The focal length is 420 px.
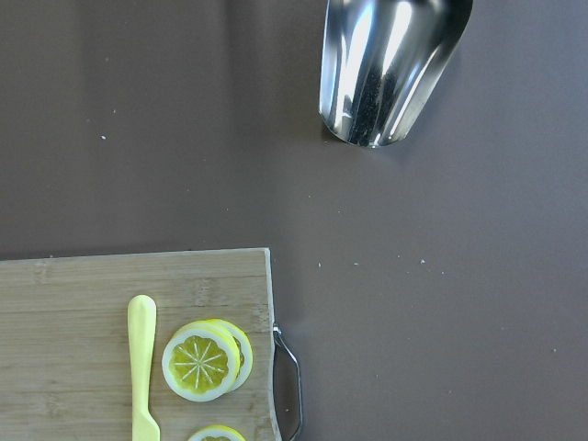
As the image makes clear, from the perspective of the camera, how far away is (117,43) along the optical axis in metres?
0.350

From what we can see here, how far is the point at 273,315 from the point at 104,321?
0.137m

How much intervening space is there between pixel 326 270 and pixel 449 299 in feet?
0.326

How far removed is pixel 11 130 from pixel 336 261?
297 mm

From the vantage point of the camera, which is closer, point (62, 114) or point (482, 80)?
point (482, 80)

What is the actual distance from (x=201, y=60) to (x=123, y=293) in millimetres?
199

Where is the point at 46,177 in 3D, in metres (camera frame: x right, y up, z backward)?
(-0.211, 0.035, -0.360)

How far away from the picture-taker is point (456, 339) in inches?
13.26

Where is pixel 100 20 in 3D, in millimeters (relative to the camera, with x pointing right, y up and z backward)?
(-161, 164, -350)

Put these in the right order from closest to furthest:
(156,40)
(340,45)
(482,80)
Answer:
(340,45)
(482,80)
(156,40)

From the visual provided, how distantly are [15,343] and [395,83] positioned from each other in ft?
1.210

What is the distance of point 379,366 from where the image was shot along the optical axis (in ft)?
1.124

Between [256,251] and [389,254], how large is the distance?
10.5 cm

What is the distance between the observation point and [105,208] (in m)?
0.356

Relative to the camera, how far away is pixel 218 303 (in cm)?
33.6

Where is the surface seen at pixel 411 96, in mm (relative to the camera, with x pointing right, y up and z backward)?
(84, 89, -309)

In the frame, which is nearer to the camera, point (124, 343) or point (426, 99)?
point (426, 99)

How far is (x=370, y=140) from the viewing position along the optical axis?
0.323 meters

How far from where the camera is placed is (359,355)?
1.127ft

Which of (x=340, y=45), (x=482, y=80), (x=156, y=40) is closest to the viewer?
(x=340, y=45)

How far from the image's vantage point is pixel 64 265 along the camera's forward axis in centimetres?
34.5

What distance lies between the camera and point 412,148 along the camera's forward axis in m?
0.333
